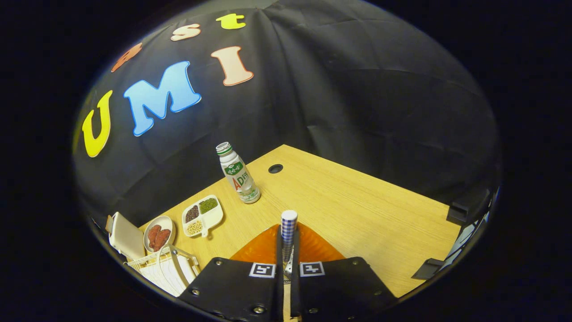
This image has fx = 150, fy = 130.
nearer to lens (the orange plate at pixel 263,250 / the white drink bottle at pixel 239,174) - The orange plate
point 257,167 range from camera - 55.9 cm
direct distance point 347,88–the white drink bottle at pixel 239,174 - 65.0 cm
